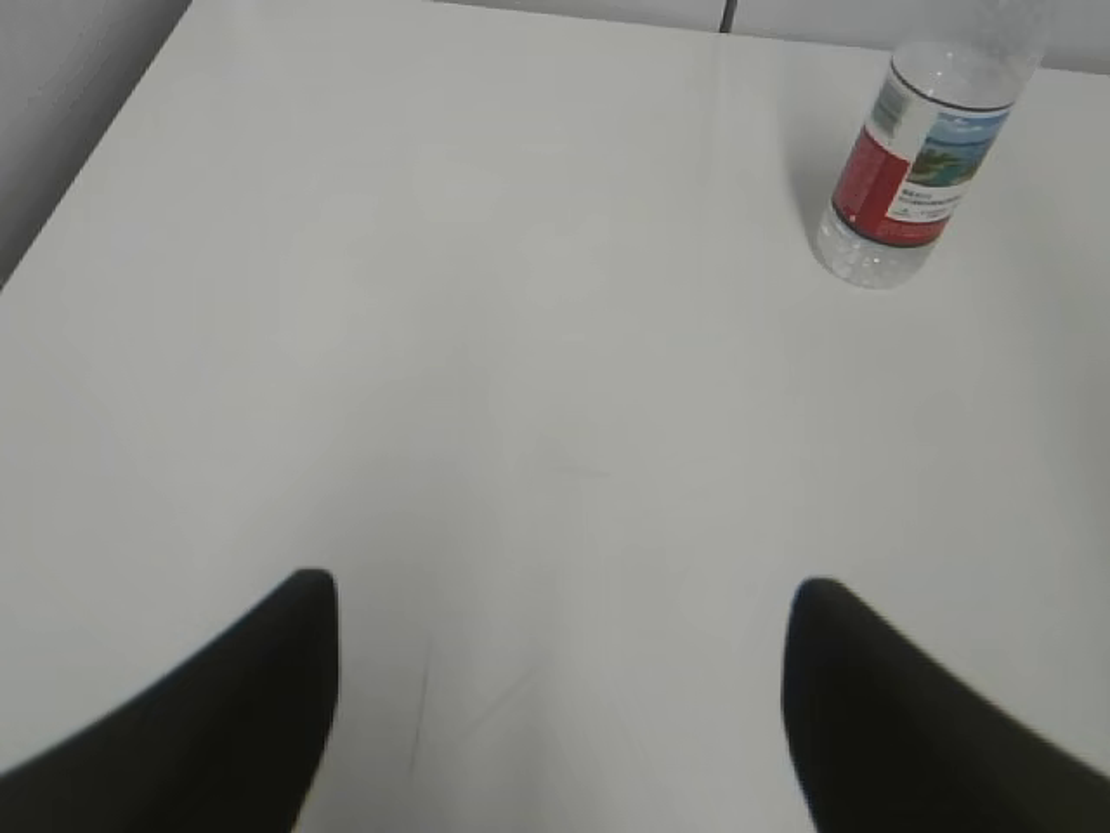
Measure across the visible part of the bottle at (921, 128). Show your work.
Physical size ≈ 5.8 cm
Endpoints: (875, 108), (984, 156)
Size in pixels = √((984 − 875)² + (156 − 108)²) = 119 px
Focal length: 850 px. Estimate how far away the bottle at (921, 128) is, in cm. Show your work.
Depth = focal length × physical size ÷ size in pixels = 850 × 5.8 ÷ 119 = 41.4 cm
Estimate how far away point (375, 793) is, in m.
0.30
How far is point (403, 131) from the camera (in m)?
0.55
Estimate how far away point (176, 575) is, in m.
0.35
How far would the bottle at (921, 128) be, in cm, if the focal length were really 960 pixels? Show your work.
Depth = focal length × physical size ÷ size in pixels = 960 × 5.8 ÷ 119 = 46.8 cm
